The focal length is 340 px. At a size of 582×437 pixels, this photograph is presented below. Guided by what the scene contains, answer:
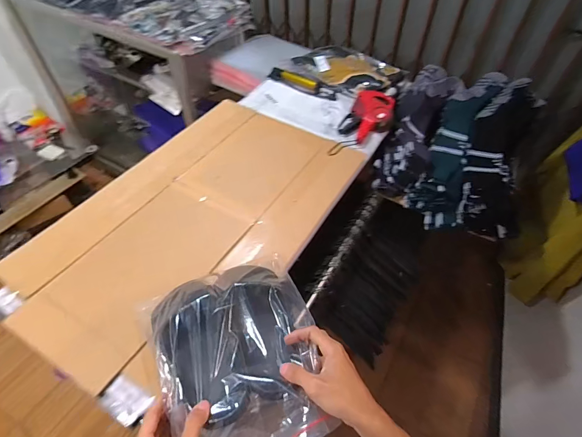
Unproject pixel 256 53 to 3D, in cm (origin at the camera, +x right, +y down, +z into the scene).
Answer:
(-15.5, -77.3, 159.3)

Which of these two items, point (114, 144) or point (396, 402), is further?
point (114, 144)

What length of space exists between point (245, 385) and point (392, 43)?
1.974 m

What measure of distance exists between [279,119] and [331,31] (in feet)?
4.384

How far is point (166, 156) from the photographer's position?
3.049ft

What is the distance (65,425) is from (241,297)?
1.325m

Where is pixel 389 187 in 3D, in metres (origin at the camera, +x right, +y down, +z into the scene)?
(0.298, -0.094, 0.985)

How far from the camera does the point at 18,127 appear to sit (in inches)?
73.91

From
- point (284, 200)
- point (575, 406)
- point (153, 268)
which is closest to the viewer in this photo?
point (153, 268)

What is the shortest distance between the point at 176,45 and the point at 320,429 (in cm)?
119.1

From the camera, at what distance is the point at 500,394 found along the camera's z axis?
1348 mm

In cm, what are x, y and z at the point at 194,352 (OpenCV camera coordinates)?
(-13.3, 18.7, 48.4)

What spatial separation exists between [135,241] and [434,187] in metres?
0.756

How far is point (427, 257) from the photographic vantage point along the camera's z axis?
158.0 cm

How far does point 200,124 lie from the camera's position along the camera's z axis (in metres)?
0.992

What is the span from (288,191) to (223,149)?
246 mm

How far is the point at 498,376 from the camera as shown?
53.90 inches

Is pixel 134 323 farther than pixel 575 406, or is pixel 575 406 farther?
pixel 575 406

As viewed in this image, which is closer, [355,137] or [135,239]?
[135,239]

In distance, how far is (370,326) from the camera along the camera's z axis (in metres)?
0.921

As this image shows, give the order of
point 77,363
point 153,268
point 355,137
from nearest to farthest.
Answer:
point 77,363
point 153,268
point 355,137

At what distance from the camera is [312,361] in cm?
48.6

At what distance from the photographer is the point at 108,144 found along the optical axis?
2.110 metres
